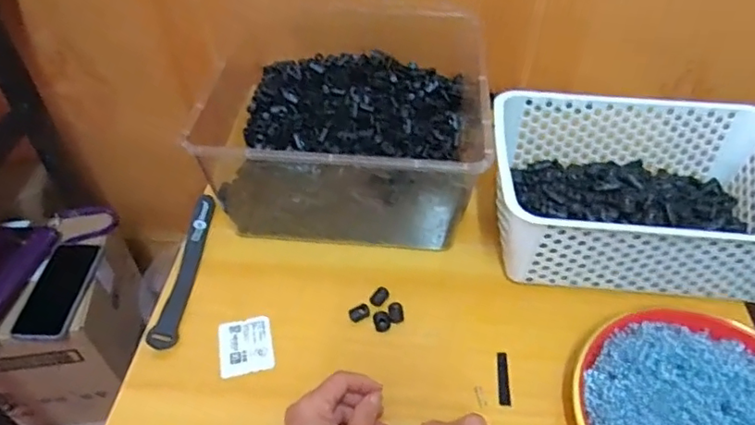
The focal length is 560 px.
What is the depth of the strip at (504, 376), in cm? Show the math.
Opposite edges: (500, 352), (505, 406)
Real size ≈ 5.0 cm
Apparent size = √((505 − 500)² + (406 − 352)²) = 54 px
Depth = focal length × real size ÷ apparent size = 560 × 5.0 ÷ 54 = 51.9 cm
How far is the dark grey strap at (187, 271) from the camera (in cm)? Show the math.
Opposite edges: (213, 199), (156, 349)
Real size ≈ 17.1 cm
Apparent size = √((213 − 156)² + (349 − 199)²) = 160 px
Depth = focal length × real size ÷ apparent size = 560 × 17.1 ÷ 160 = 59.9 cm
